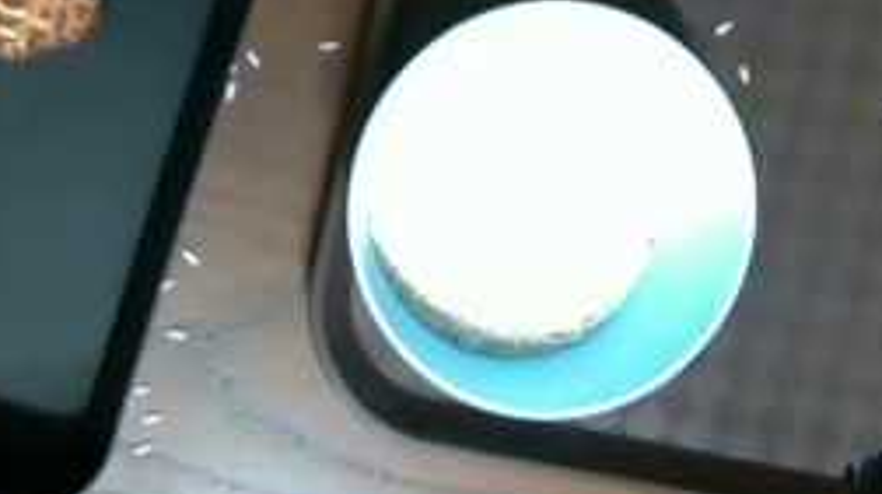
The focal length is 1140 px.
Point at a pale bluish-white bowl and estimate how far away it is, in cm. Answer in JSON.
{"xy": [607, 57], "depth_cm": 33.9}
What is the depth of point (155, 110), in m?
0.36
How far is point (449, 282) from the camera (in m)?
0.35
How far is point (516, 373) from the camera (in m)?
0.34
